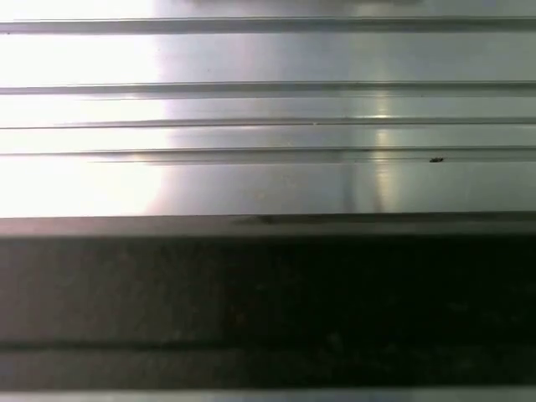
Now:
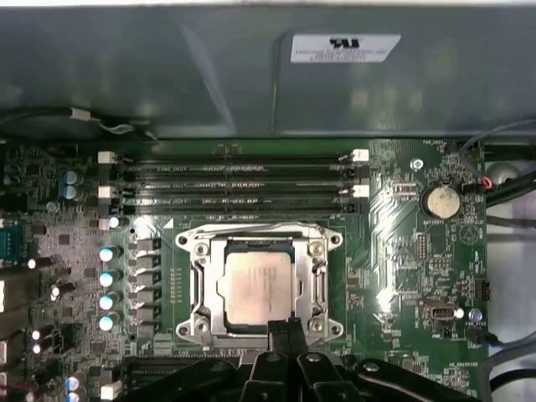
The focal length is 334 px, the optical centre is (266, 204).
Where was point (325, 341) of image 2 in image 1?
out of view
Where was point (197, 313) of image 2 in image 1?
out of view
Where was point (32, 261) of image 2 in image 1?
out of view
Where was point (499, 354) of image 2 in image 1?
out of view
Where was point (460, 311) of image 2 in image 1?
out of view
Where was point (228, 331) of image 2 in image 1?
out of view
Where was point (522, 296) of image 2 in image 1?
out of view
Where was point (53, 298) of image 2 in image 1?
out of view
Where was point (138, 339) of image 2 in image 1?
out of view
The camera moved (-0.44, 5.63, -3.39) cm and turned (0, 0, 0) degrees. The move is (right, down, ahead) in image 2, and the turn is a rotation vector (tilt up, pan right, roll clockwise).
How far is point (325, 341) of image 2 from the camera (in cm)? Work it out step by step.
Same point in image 1: out of view, so can't triangulate
Depth ≈ 20.3 cm
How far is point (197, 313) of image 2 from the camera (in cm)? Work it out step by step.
Same point in image 1: out of view, so can't triangulate
Depth ≈ 19.9 cm
